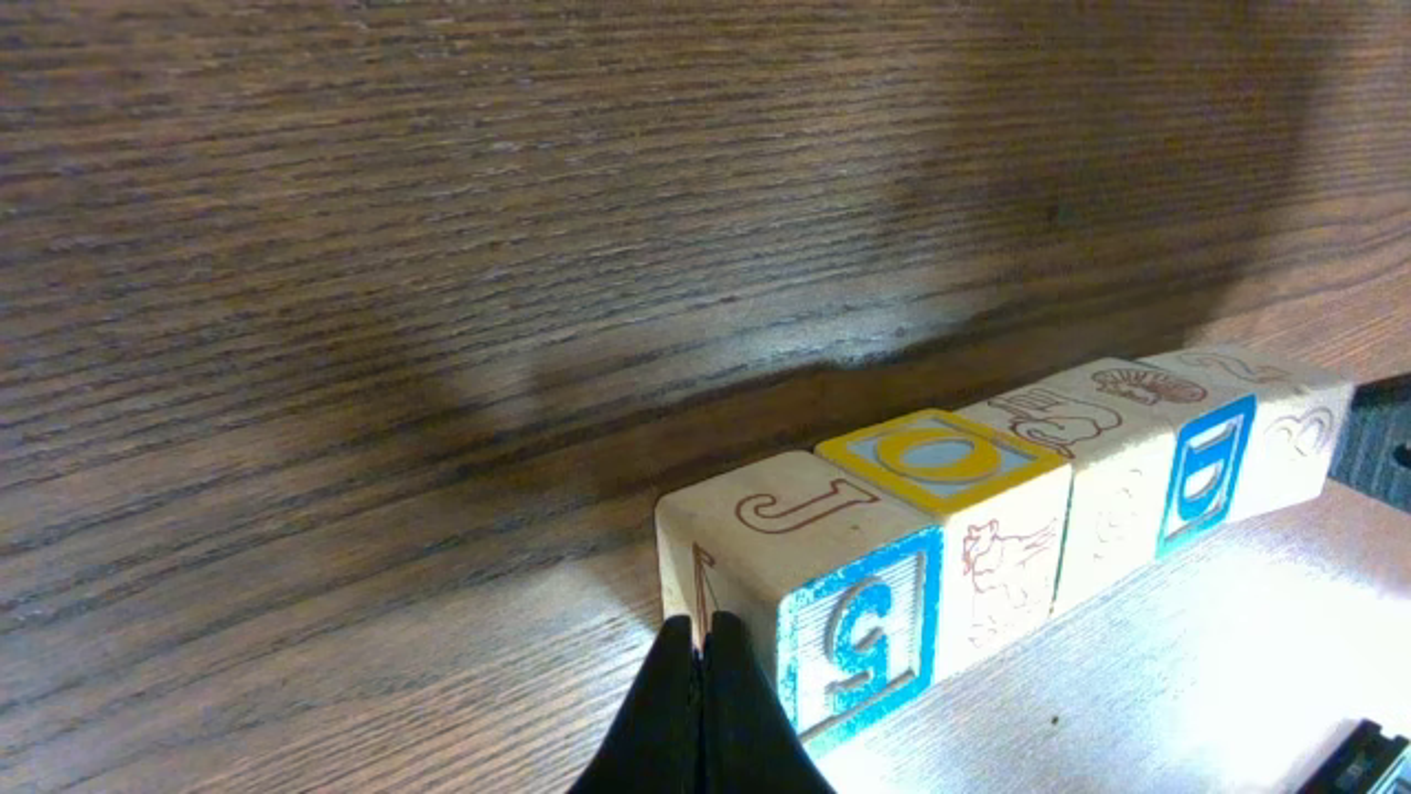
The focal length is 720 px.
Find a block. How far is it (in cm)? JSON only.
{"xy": [962, 470], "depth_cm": 11.0}
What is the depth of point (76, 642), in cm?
7.6
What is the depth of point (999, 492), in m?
0.104
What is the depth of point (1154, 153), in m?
0.154
